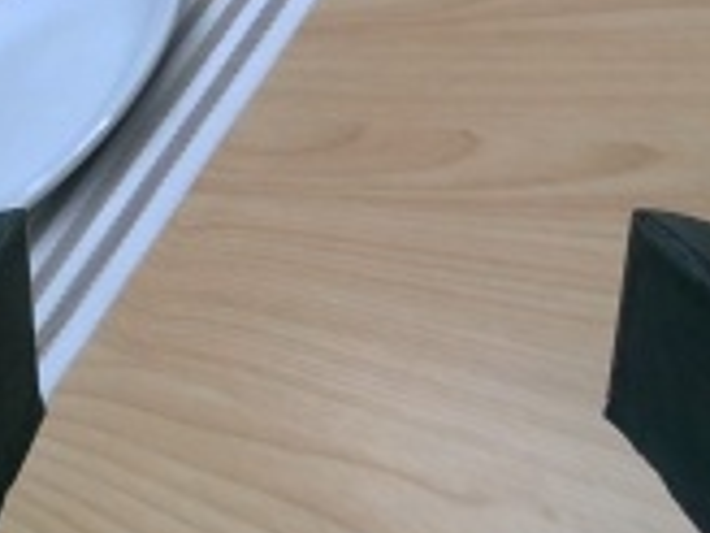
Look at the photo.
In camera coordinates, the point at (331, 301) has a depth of 259 millimetres.
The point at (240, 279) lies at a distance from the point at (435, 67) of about 90 millimetres.
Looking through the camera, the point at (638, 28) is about 264 millimetres away.
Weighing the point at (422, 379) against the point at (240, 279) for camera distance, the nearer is the point at (422, 379).
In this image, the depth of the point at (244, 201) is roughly 302 millimetres.
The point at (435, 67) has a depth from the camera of 295 millimetres.
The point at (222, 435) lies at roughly 249 millimetres from the camera.
